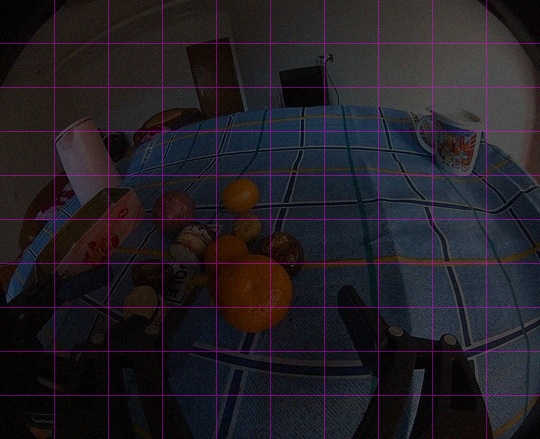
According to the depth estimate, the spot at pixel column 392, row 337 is 0.065m from the camera.
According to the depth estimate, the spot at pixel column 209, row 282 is 0.135m from the camera.
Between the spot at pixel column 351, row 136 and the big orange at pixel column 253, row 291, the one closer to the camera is the big orange at pixel column 253, row 291.
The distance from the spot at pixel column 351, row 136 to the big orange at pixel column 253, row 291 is 0.321m.
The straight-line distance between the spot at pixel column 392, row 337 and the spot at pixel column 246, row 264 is 0.084m.
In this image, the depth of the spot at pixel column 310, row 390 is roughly 0.088m.
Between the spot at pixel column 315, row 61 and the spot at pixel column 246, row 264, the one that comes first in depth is the spot at pixel column 246, row 264.
